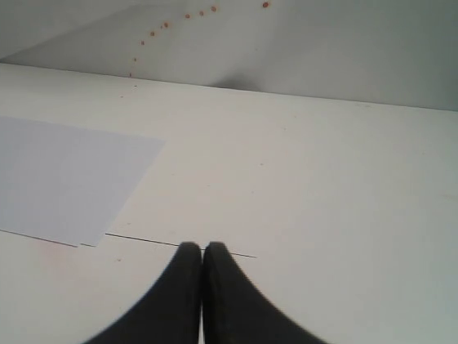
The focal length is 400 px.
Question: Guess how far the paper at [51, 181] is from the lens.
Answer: It's 45.7 centimetres away.

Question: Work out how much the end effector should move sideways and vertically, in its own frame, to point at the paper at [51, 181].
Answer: You'd move 16.2 centimetres left and 8.7 centimetres down.

